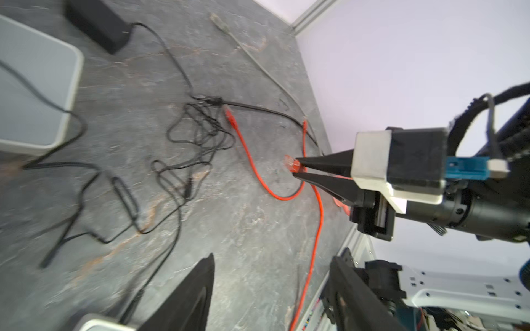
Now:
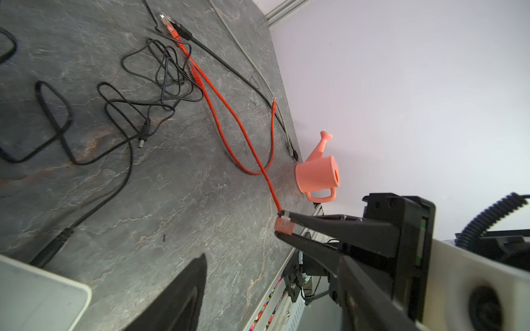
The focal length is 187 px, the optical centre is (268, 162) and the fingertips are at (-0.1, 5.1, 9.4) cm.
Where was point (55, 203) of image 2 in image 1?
[131, 268]
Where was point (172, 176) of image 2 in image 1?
[213, 223]
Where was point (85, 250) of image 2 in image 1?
[153, 301]
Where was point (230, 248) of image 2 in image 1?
[266, 279]
